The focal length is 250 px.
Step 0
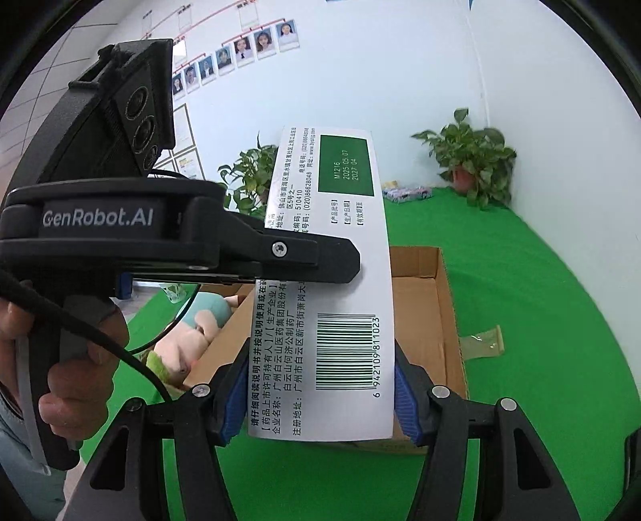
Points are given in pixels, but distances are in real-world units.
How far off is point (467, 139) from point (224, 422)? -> About 109 cm.
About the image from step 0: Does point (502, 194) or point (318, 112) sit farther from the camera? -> Point (318, 112).
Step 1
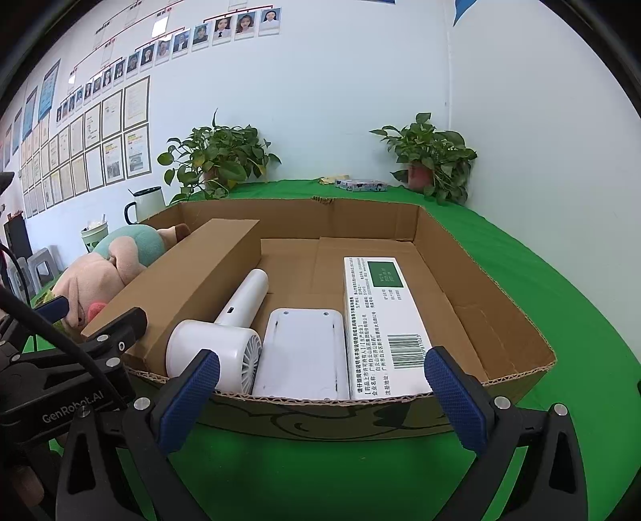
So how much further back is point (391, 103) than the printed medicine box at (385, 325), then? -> About 75 cm.
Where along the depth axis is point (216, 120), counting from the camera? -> About 100 cm.
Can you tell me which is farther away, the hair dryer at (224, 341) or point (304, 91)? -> Point (304, 91).
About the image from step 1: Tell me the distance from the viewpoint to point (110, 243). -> About 19 cm.
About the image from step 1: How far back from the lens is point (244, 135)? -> About 95 cm.
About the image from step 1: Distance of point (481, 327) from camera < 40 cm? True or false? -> True.
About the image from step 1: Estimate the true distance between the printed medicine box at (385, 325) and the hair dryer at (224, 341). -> About 12 cm.
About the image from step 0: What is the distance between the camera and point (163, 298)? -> About 63 cm.
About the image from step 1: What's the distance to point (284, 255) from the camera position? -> About 38 cm.
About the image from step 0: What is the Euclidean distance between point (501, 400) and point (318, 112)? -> About 129 cm.
